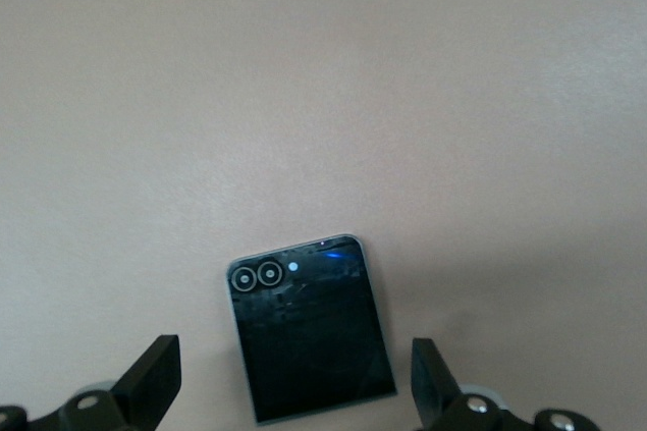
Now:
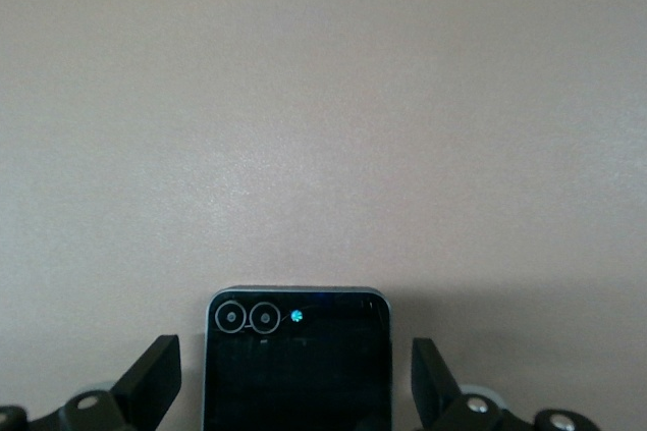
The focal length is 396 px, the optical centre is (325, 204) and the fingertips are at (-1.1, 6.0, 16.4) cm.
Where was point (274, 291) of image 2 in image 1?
[272, 253]
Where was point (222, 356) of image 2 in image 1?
[245, 309]
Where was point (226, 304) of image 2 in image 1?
[238, 270]
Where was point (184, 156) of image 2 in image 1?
[178, 168]
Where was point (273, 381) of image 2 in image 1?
[288, 320]
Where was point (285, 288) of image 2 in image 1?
[280, 249]
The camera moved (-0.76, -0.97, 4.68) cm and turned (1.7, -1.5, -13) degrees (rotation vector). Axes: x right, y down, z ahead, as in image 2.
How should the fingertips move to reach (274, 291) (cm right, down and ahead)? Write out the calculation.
Match in image 1: (272, 253)
Lens distortion: small
Corrected for the turn = (272, 253) rotated by (-1.7, 1.5, 13) degrees = (271, 253)
Shift in y = 253 - 291 = -38 px
Pixels from centre = 253 - 204 = 49 px
Depth = (focal length × move down - pixels from centre × move ahead) / shift = (396 × (-0.97) - 49 × 4.68) / (-38) = (-384.12 - 229.32) / (-38) = -613.44 / (-38) = 16.1 cm
Right of the camera = (x - centre x) × depth / focal length = (274 - 325) × 16.1 / 396 = -2.1 cm
Down from the camera = (y - centre y) × depth / focal length = (291 - 204) × 16.1 / 396 = 3.5 cm
From the fingertips = (right, down, depth) - fingertips = (-2.1, 3.5, 16.1) - (-1.1, 6.0, 16.4) = (-1.0, -2.5, -0.3) cm
Between the fingers? no
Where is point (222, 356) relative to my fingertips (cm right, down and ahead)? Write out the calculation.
Match in image 1: (245, 309)
Lens distortion: small
Corrected for the turn = (245, 309) rotated by (-1.7, 1.5, 13) degrees = (232, 301)
Shift in y = 301 - 356 = -55 px
Pixels from centre = 301 - 204 = 97 px
Depth = (focal length × move down - pixels from centre × move ahead) / shift = (396 × (-0.97) - 97 × 4.68) / (-55) = (-384.12 - 453.96) / (-55) = -838.08 / (-55) = 15.2 cm
Right of the camera = (x - centre x) × depth / focal length = (222 - 325) × 15.2 / 396 = -4.0 cm
Down from the camera = (y - centre y) × depth / focal length = (356 - 204) × 15.2 / 396 = 5.8 cm
From the fingertips = (right, down, depth) - fingertips = (-4.0, 5.8, 15.2) - (-1.1, 6.0, 16.4) = (-2.9, -0.2, -1.2) cm
Between the fingers? maybe
